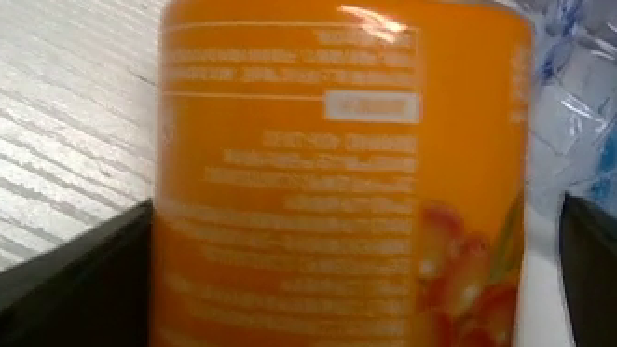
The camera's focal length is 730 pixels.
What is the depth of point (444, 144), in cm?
9.8
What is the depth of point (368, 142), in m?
0.094
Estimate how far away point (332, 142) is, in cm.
9.4
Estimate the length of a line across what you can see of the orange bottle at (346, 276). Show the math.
Actual span ≈ 5.4 cm
Endpoints: (154, 270), (517, 283)
Apparent span = sqrt((517 - 154)^2 + (283 - 270)^2) = 363 px
